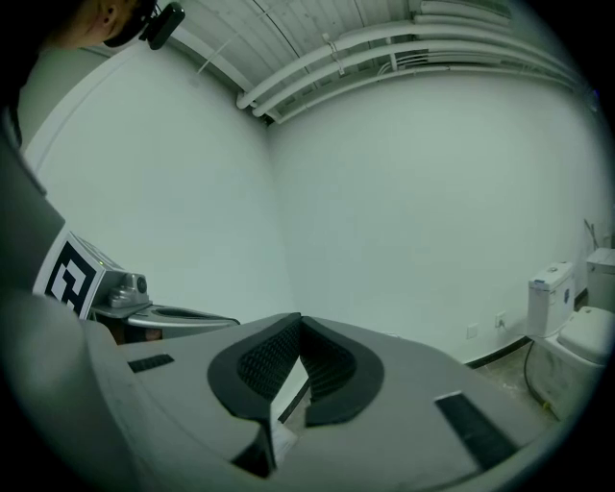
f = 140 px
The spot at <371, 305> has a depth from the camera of 32 inches.
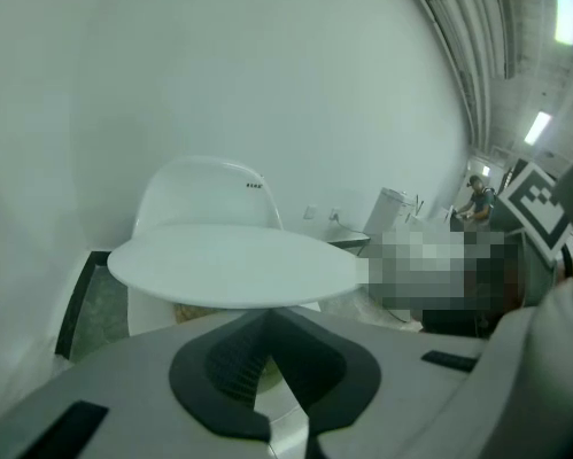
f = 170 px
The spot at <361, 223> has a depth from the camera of 54 inches.
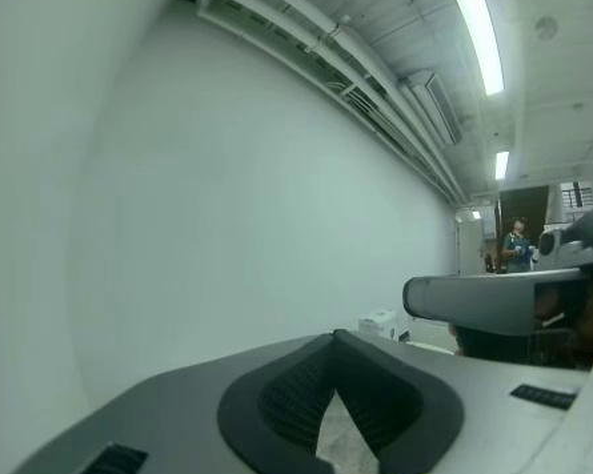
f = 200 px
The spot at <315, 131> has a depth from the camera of 53 inches.
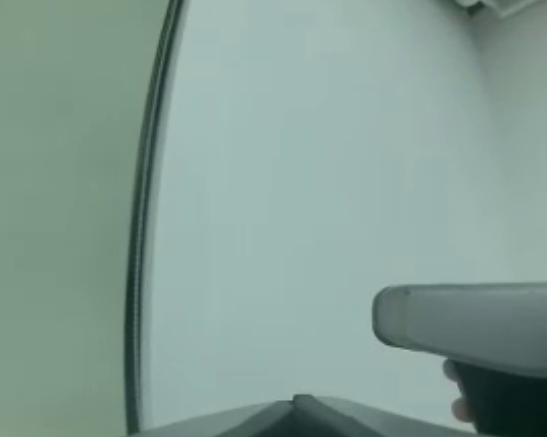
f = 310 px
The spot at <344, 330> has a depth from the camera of 24 inches.
